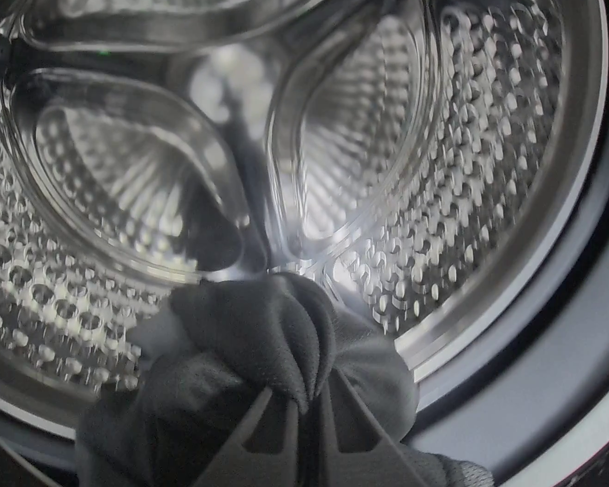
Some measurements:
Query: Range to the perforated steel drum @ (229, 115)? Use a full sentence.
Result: The range from the camera to the perforated steel drum @ (229, 115) is 20.8 cm.
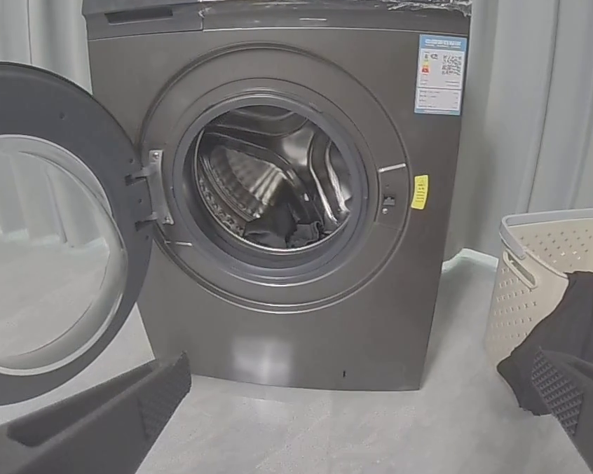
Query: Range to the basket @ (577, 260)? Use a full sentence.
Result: The range from the camera to the basket @ (577, 260) is 78.4 cm.
